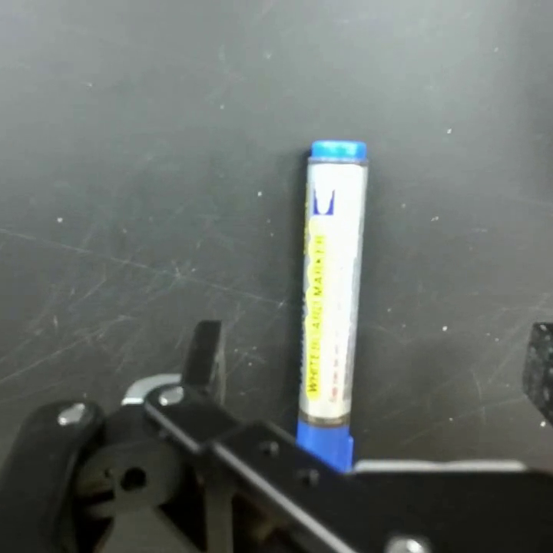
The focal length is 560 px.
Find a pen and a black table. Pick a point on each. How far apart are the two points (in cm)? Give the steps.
Pen: at (334, 291), depth ~ 17.8 cm
Black table: at (9, 153), depth ~ 17.6 cm
Offset across the image ~ 11.0 cm
Depth offset = 17.8 - 17.6 = 0.2 cm
Straight-line distance = sqrt(offset across the image**2 + depth offset**2) = sqrt(11.0**2 + 0.2**2) = 11.0 cm
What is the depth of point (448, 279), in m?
0.197
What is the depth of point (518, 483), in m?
0.093
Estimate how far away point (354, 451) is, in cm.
20.9
